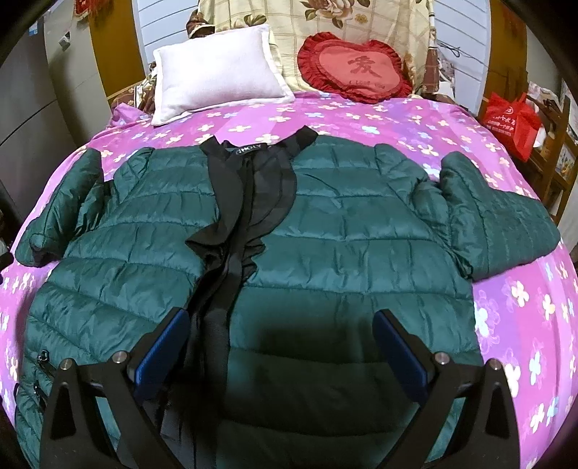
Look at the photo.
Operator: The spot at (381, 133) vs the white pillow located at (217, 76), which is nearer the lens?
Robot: spot at (381, 133)
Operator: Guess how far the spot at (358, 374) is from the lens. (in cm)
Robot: 11.0
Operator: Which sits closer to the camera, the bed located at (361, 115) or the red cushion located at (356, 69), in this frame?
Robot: bed
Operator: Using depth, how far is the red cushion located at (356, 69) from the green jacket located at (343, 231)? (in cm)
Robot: 76.4
